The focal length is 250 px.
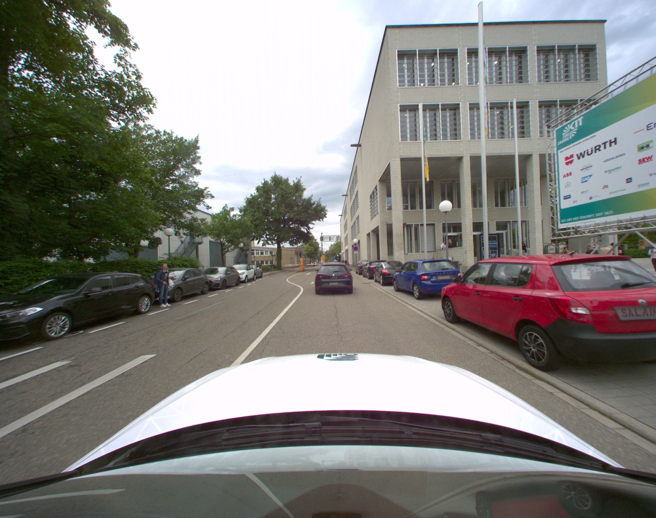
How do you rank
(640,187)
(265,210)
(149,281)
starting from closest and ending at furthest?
(640,187) < (149,281) < (265,210)

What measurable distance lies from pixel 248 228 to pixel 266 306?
78.8 ft

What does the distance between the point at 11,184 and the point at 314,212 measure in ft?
132

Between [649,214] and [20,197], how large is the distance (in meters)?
17.0

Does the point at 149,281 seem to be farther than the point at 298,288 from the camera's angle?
No

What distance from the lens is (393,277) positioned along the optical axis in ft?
38.7

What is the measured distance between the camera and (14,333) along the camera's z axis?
534cm

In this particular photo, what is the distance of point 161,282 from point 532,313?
1098 cm

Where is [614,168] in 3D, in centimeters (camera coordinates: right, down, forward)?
(698, -218, 589)

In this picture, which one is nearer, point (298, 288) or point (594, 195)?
point (594, 195)

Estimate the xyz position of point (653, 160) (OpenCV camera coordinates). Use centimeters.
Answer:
(700, -209, 518)

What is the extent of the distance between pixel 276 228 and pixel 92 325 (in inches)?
1700

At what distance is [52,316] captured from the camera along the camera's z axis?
5852 mm

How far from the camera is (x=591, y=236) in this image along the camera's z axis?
276 inches

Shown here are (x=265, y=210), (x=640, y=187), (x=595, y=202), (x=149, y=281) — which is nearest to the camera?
(x=640, y=187)

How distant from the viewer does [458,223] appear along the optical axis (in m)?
25.4

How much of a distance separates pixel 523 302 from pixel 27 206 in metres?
13.1

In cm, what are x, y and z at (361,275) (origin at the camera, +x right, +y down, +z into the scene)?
(317, 154, 2357)

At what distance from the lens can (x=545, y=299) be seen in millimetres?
3160

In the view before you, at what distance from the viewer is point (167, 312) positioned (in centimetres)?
869

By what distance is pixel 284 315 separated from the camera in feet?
23.4

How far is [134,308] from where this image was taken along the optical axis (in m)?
8.34

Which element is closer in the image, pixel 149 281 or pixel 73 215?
pixel 149 281
